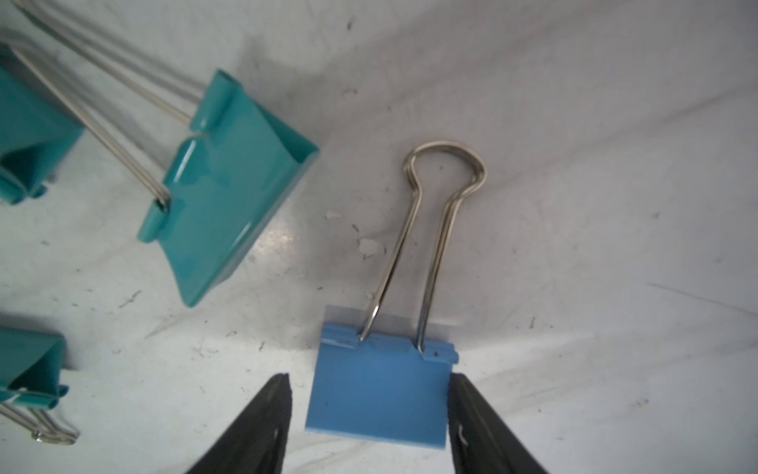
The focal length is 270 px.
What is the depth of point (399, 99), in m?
0.066
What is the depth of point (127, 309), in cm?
9.7
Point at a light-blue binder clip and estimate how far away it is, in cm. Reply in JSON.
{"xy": [243, 158], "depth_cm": 6.0}
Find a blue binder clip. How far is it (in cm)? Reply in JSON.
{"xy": [383, 377], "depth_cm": 9.7}
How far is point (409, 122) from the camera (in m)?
0.068
